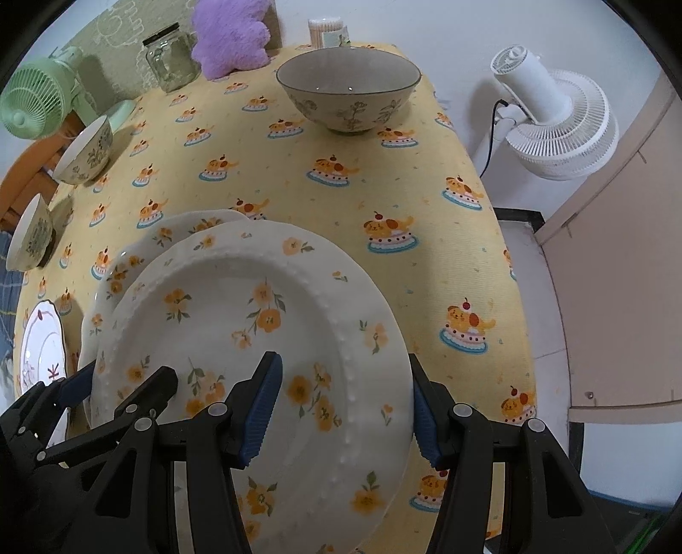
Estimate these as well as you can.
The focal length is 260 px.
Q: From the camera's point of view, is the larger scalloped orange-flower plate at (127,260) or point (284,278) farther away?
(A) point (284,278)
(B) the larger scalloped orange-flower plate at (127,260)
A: B
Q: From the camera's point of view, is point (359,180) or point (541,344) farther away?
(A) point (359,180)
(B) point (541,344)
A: B
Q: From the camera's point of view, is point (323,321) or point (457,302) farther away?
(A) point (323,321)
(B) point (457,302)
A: B
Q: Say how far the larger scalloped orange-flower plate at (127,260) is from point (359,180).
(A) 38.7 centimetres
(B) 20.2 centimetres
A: B
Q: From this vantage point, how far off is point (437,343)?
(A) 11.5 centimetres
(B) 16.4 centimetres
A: B
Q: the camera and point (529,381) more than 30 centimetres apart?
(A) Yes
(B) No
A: B
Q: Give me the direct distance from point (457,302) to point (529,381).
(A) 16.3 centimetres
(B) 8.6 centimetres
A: B
